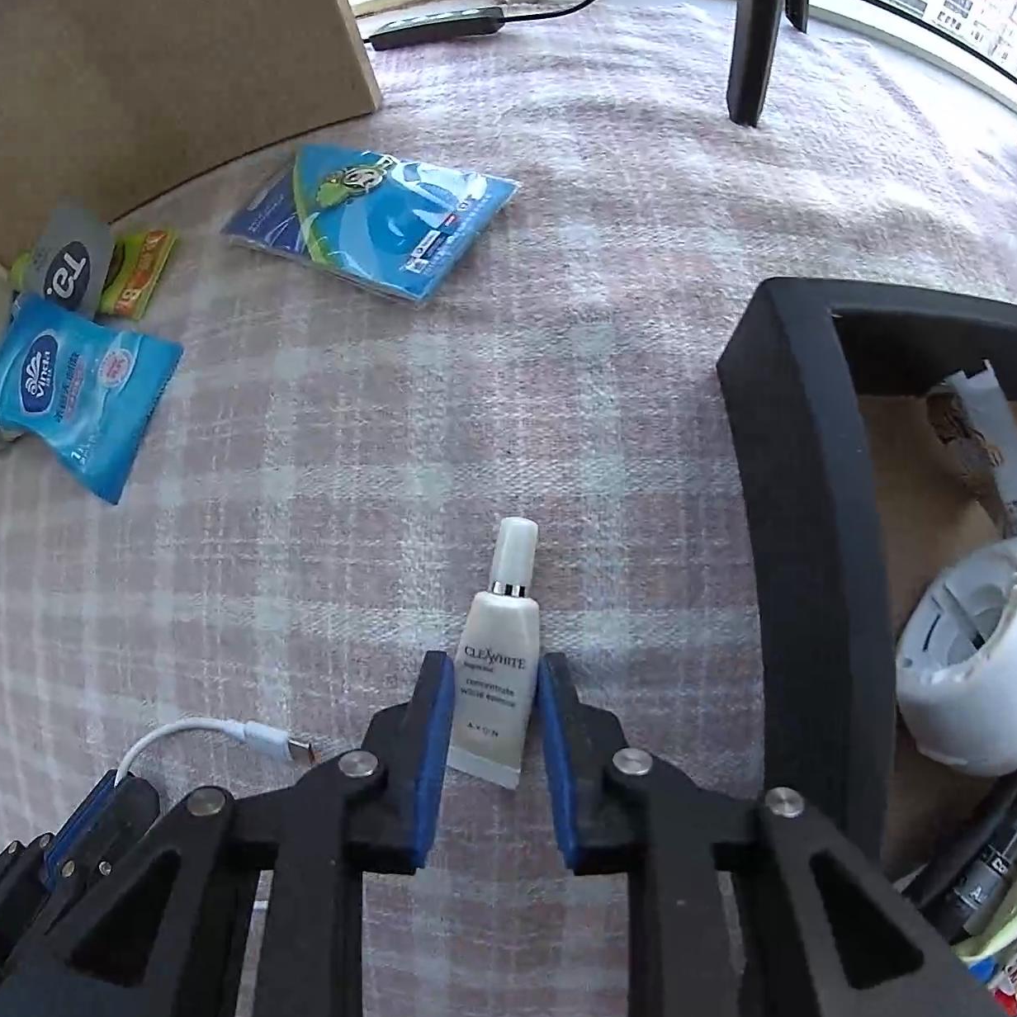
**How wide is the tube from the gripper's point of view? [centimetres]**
1.9 centimeters

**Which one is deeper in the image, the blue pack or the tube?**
the blue pack

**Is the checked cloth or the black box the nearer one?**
the black box

